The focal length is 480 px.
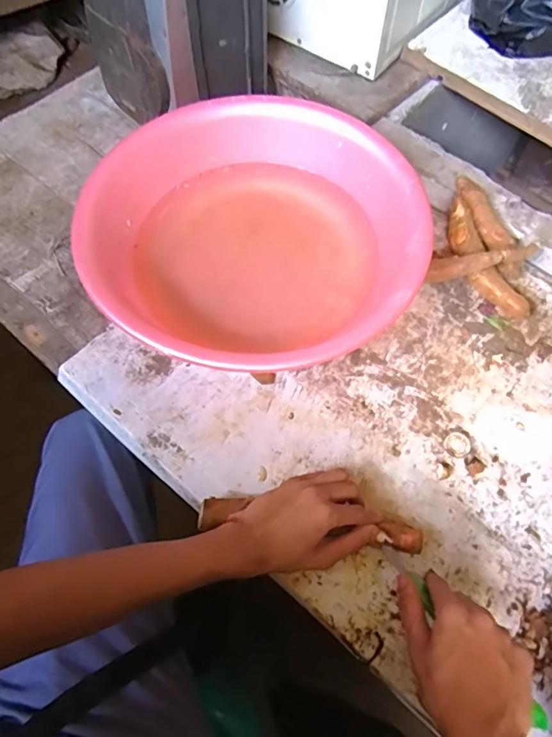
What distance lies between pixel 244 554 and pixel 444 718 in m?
0.196

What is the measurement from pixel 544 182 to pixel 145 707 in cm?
165.3

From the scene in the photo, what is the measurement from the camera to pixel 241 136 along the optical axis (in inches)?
27.05

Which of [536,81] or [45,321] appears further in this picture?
[536,81]

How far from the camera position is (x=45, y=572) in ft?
1.164

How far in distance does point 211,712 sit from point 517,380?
0.516m

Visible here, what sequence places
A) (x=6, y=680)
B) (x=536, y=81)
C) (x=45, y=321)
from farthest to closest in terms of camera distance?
1. (x=536, y=81)
2. (x=45, y=321)
3. (x=6, y=680)

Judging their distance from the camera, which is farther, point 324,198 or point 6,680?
point 324,198

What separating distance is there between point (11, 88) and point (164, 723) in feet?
7.212

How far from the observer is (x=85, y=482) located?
23.01 inches

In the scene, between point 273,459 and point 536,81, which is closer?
point 273,459

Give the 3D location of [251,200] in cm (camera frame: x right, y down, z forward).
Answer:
(-3.5, -24.7, 70.2)

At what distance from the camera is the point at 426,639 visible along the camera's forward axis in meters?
0.394

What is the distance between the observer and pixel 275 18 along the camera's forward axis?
83.3 centimetres

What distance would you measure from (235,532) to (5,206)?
0.625 m

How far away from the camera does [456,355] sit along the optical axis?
620 mm

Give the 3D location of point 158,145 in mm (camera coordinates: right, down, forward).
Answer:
(-162, -307, 658)

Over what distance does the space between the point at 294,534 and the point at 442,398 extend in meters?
0.269

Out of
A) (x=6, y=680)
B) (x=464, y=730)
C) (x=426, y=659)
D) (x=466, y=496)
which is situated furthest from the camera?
(x=466, y=496)

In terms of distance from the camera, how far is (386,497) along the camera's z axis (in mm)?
535

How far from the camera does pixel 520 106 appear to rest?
0.764 metres

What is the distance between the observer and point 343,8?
75.4 cm

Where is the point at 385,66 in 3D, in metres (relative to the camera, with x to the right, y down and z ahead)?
(0.184, -0.508, 0.803)
